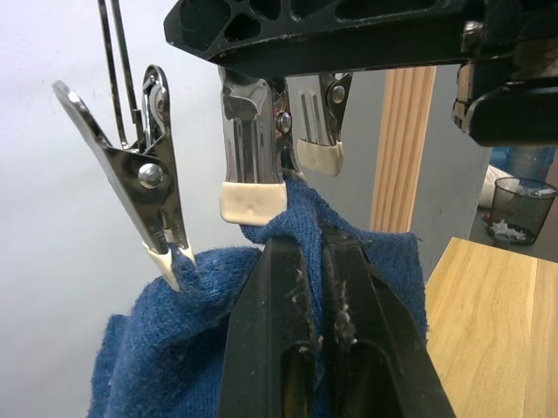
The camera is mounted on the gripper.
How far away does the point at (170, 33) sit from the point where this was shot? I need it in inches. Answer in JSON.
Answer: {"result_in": 3.0}
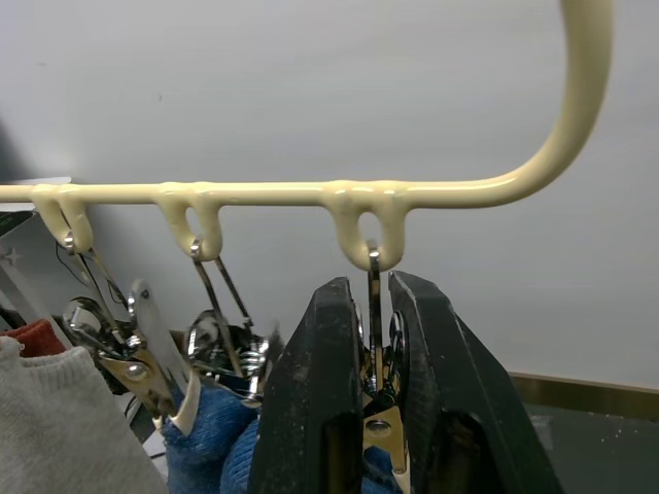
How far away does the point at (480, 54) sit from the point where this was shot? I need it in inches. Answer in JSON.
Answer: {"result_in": 22.1}
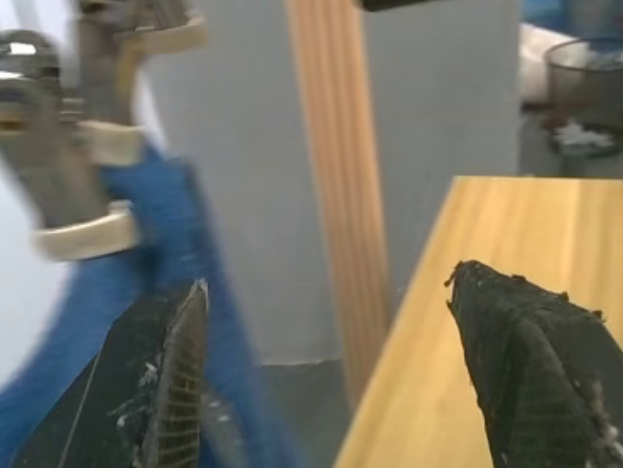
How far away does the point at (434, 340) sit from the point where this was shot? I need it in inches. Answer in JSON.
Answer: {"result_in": 15.4}
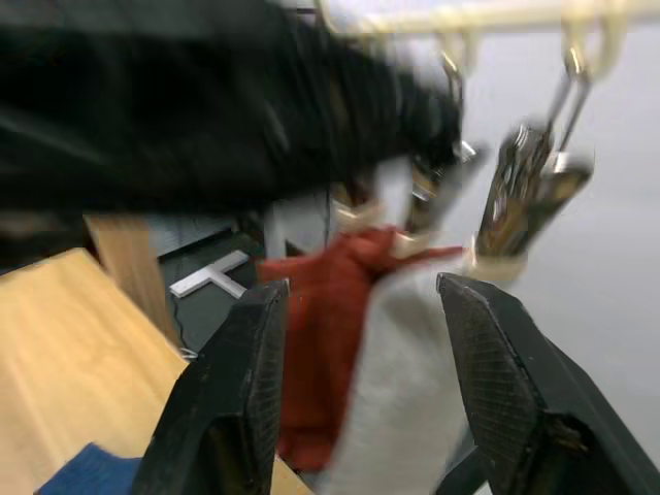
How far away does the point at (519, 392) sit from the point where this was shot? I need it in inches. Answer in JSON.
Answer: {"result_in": 2.5}
